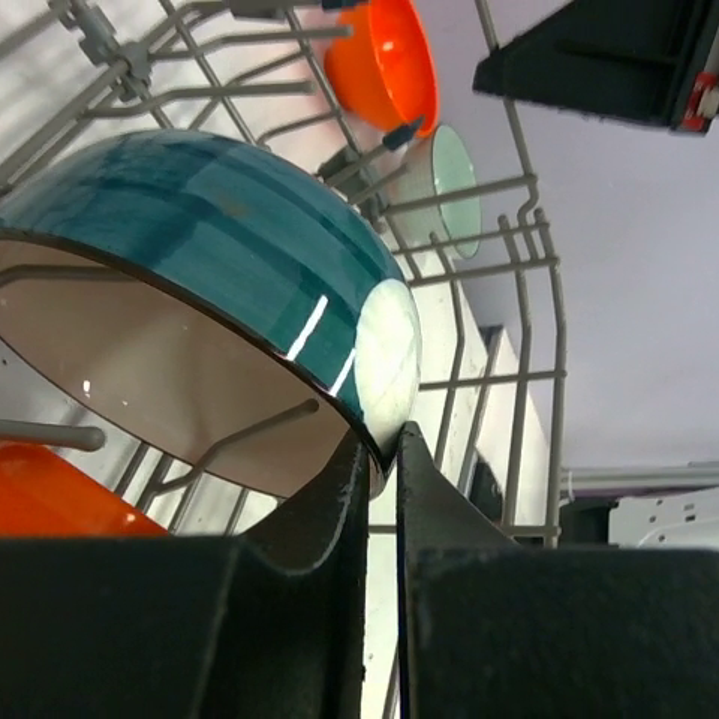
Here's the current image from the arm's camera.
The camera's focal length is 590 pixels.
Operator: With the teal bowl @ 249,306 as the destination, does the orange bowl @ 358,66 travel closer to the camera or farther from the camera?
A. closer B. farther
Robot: A. closer
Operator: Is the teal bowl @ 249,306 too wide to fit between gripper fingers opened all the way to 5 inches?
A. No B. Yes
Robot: A. No
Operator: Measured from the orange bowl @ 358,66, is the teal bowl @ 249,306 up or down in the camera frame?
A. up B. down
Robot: B. down
